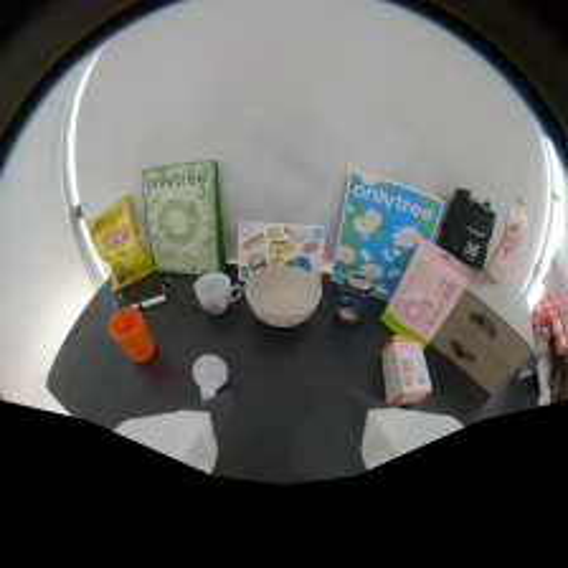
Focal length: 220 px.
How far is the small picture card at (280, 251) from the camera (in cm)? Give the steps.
Actual size ≈ 20.2 cm
Edges: (239, 251), (323, 251)
Apparent size = 323 - 239 = 84 px
Depth = focal length · actual size / apparent size = 220 · 20.2 / 84 = 52.9 cm
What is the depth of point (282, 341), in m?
0.418
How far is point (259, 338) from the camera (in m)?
0.420
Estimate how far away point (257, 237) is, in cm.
51.3
